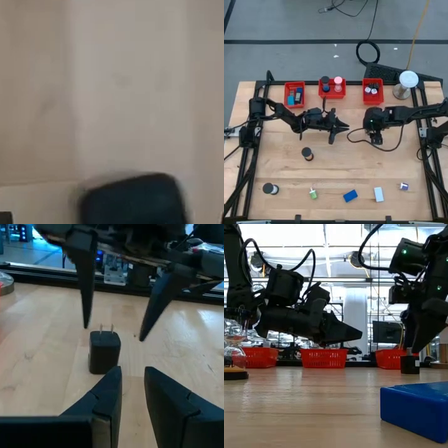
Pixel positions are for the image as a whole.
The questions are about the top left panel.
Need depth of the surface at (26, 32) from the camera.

Roughly 0.155 m.

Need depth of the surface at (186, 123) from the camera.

Roughly 0.161 m.

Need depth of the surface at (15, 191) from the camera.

Roughly 0.145 m.

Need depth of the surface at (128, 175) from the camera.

Roughly 0.153 m.

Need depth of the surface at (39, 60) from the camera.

Roughly 0.154 m.

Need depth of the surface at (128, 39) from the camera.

Roughly 0.162 m.

